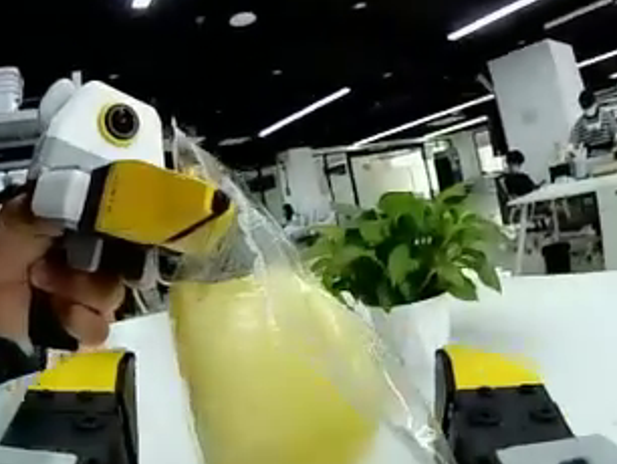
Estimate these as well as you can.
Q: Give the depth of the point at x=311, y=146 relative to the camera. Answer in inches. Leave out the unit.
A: 219.8
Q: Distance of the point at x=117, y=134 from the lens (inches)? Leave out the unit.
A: 8.9
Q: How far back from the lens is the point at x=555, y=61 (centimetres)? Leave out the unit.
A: 427.1
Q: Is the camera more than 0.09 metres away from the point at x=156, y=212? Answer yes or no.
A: Yes
